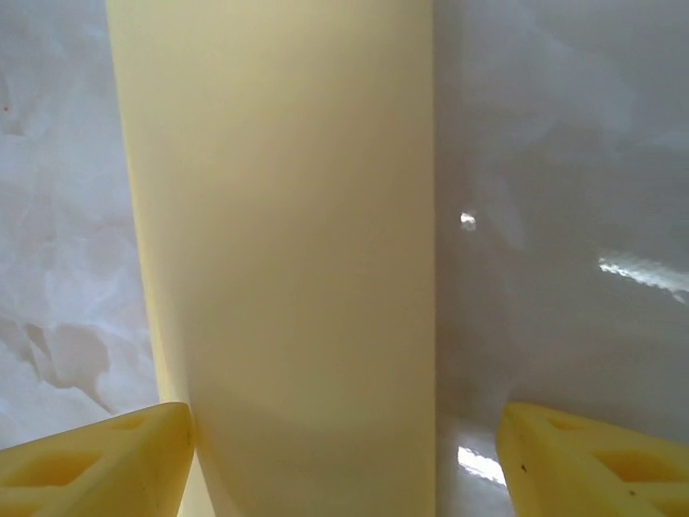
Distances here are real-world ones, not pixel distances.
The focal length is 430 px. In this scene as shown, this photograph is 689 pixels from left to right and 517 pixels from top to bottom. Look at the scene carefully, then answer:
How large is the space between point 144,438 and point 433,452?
64 millimetres

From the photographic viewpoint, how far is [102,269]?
129 mm

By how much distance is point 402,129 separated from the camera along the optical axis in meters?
0.091

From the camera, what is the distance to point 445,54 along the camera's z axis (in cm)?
8.6

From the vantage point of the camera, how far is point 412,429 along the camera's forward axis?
10.2 cm

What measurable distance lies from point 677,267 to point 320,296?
72mm

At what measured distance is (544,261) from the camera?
86 millimetres

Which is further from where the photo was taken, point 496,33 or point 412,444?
point 412,444

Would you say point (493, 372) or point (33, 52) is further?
point (33, 52)

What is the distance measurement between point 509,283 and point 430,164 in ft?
0.100

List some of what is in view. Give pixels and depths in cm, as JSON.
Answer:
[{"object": "paper", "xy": [291, 248], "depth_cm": 10.2}]

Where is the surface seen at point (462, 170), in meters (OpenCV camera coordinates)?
(0.025, -0.019, 0.088)

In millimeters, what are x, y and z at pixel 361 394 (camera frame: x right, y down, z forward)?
(4, 32, 103)

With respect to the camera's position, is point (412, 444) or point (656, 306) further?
point (412, 444)

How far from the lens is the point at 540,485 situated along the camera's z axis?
0.075 metres

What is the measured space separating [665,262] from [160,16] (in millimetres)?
125

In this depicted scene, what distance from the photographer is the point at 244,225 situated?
0.104 metres

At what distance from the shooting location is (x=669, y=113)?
0.075 metres
